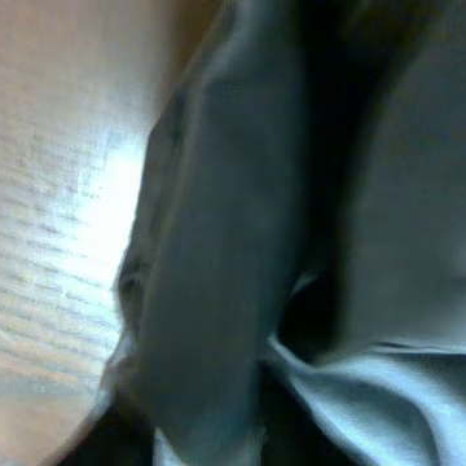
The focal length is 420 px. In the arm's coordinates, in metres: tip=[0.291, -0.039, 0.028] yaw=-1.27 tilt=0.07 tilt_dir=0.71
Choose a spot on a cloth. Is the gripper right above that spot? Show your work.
Cloth: at (462, 377)
Where the gripper would land: (200, 382)
Error right in the picture ≈ 0.085 m
Error up in the picture ≈ -0.027 m
Picture right, in the arm's axes = (cos(yaw), sin(yaw)) = (cos(-1.27), sin(-1.27)) = (0.296, -0.955)
Picture up, in the arm's axes = (-sin(yaw), cos(yaw)) = (0.955, 0.296)
Move = error right × picture right + error up × picture up = 0.085 × (0.296, -0.955) + (-0.027) × (0.955, 0.296) = (-0.001, -0.089) m
Target = tip + move = (0.291, -0.039) + (-0.001, -0.089) = (0.290, -0.128) m
Length of the move = √((-0.001)² + (-0.089)²) = 0.089 m
Lined up (within 0.02 m)? 0.089 ≥ 0.02, so no
